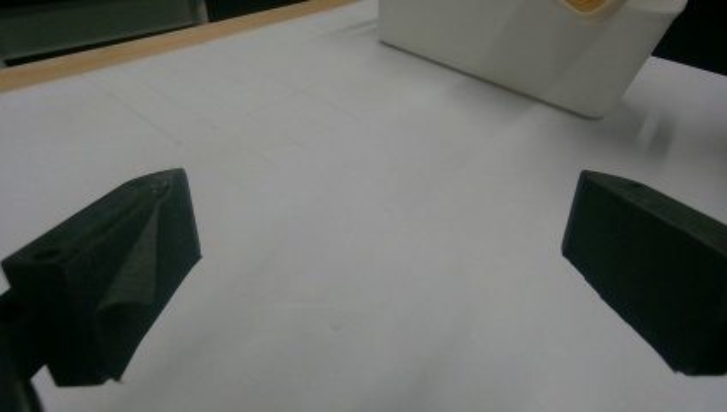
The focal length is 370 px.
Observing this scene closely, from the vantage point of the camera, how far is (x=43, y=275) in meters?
0.05

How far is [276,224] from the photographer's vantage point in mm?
215

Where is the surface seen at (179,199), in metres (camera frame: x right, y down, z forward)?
(-0.040, -0.002, 0.079)

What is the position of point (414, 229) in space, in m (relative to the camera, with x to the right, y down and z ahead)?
(0.029, 0.013, 0.222)

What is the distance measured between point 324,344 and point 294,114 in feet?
0.66

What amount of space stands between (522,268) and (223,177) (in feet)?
0.63

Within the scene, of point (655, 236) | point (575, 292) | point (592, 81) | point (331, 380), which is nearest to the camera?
point (655, 236)

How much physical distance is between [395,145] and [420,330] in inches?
6.06

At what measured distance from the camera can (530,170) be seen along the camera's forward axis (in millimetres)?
275

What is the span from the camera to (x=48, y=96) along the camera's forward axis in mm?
293

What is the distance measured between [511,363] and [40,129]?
33.7 centimetres

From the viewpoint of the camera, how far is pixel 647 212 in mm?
72

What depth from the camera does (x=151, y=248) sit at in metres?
0.07

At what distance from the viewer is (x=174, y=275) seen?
0.249 feet

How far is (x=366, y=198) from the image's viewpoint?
0.780 feet

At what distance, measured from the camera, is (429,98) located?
34.5 cm

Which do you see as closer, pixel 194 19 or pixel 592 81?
pixel 592 81

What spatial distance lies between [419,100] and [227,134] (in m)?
0.17

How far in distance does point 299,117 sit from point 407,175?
0.11 m

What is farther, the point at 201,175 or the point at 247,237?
the point at 201,175

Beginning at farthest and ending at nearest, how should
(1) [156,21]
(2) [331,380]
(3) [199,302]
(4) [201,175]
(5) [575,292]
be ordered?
(1) [156,21]
(4) [201,175]
(5) [575,292]
(3) [199,302]
(2) [331,380]

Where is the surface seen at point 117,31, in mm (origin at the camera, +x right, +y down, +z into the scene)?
(-886, -631, 1312)

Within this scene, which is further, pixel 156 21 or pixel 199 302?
pixel 156 21
